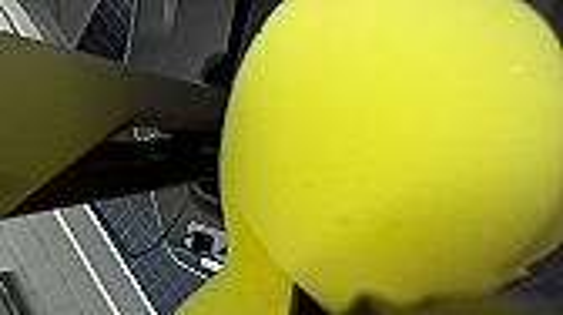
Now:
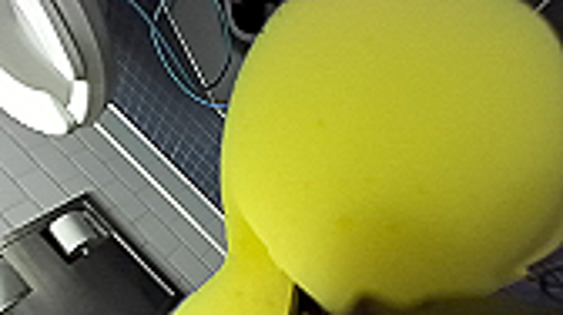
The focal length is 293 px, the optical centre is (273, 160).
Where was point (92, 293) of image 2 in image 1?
out of view
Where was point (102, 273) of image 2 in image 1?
out of view
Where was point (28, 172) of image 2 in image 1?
out of view
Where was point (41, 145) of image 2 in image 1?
out of view
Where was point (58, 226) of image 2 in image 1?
out of view
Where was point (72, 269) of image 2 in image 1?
out of view
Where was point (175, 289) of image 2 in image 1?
out of view
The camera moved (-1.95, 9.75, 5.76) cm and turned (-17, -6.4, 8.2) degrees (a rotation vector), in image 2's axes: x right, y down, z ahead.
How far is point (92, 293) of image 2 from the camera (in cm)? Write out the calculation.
Same point in image 1: out of view, so can't triangulate
Depth ≈ 77.5 cm
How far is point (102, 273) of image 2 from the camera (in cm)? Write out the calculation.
Same point in image 1: out of view, so can't triangulate
Depth ≈ 81.0 cm
